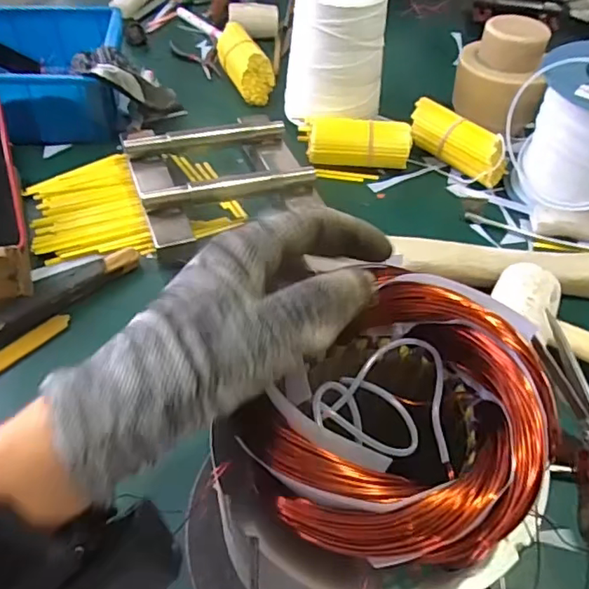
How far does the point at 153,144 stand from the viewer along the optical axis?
0.59 m

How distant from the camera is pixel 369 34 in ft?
2.04

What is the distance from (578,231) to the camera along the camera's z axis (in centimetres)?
57.0

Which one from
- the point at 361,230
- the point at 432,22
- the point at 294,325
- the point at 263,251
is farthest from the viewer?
the point at 432,22

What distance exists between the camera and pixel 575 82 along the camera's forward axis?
533 millimetres

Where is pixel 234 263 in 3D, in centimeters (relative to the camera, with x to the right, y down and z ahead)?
(-2.3, -1.2, 21.7)

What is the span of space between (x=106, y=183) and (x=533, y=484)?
52.9cm

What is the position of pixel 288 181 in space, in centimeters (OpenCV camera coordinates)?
(-0.6, -11.4, 56.4)

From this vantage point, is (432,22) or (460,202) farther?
(432,22)

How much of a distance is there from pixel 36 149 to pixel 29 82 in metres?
0.07

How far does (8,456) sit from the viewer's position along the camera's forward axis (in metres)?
0.18

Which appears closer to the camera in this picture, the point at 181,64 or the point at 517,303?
the point at 517,303

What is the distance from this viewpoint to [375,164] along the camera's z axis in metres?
0.65

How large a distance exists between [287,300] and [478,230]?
430mm

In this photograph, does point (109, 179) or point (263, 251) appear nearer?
point (263, 251)

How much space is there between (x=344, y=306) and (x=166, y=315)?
0.226 feet

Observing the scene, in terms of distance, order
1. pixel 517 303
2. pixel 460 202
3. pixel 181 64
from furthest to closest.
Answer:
1. pixel 181 64
2. pixel 460 202
3. pixel 517 303

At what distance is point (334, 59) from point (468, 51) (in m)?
0.17

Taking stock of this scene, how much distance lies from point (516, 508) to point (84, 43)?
0.78m

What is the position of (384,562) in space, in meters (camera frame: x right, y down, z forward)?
(0.033, 0.098, 0.205)

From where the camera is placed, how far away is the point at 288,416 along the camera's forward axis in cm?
22.1

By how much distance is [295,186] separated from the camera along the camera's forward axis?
1.900 feet

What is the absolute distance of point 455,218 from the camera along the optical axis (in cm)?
59.7
